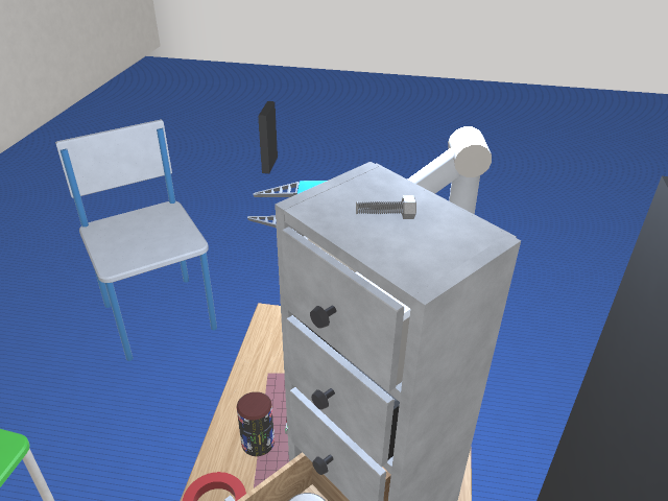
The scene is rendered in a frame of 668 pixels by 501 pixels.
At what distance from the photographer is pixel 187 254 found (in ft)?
8.02

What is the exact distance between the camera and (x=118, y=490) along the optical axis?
2122 millimetres

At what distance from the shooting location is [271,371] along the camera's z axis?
1.38m

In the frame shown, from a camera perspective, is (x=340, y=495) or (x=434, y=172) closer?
(x=340, y=495)

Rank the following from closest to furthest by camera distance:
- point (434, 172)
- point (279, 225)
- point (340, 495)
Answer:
point (279, 225) → point (340, 495) → point (434, 172)

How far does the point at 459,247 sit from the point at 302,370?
0.32 meters

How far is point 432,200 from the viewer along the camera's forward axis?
78.6 cm

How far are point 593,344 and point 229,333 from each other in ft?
5.30

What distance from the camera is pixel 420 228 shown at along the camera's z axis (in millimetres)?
737

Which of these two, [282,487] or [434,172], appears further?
[434,172]

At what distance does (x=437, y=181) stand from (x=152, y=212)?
1.82m

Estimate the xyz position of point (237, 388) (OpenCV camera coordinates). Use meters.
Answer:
(-0.211, 0.302, 1.337)

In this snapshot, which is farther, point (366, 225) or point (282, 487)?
point (282, 487)

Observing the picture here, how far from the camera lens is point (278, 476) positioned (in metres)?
1.03

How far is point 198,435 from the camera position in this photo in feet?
7.56

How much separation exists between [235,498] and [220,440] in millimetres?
134

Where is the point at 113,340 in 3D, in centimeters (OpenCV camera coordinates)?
(-97.1, 39.7, 269.0)

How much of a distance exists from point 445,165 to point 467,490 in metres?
0.61

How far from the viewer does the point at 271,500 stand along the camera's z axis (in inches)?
41.54

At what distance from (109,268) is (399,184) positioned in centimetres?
182.3

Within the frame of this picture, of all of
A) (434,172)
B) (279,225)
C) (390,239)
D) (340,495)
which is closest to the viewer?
(390,239)

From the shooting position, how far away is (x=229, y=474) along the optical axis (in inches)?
45.05

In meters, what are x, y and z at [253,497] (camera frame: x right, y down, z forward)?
(-0.133, 0.406, 1.006)
